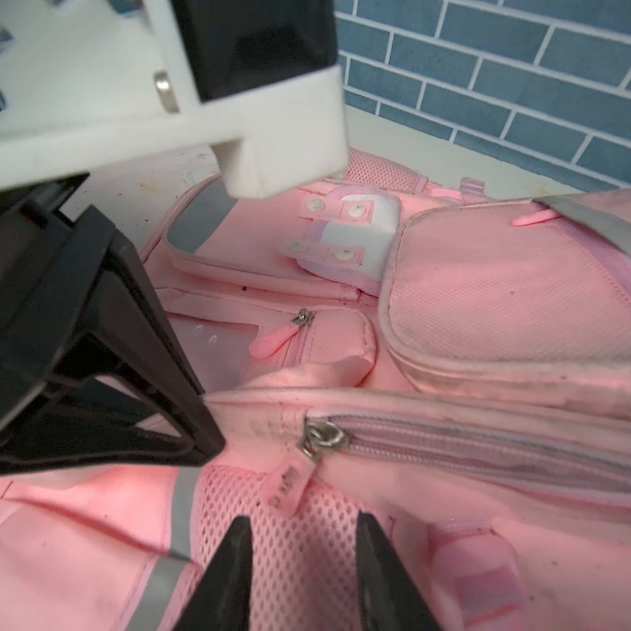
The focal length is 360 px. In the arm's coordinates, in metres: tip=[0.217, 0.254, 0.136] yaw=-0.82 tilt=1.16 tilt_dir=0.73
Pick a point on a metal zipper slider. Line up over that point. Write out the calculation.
Metal zipper slider: pixel (322, 437)
Where the gripper would land: (291, 555)
Offset right in the image ≈ 0.010 m
Offset up in the image ≈ 0.030 m
Image right, in the arm's axes = (cos(yaw), sin(yaw)) = (cos(-0.82), sin(-0.82)) = (0.682, -0.731)
Image up, in the arm's axes = (-sin(yaw), cos(yaw)) = (0.731, 0.682)
Move = offset right · image right + offset up · image up = 0.010 · (0.682, -0.731) + 0.030 · (0.731, 0.682) = (0.029, 0.013) m
Target = tip + move = (0.217, 0.254) + (0.029, 0.013) = (0.246, 0.267) m
Distance to move = √(0.029² + 0.013²) = 0.032 m
Lined up already (within 0.02 m)? 0.032 ≥ 0.02, so no
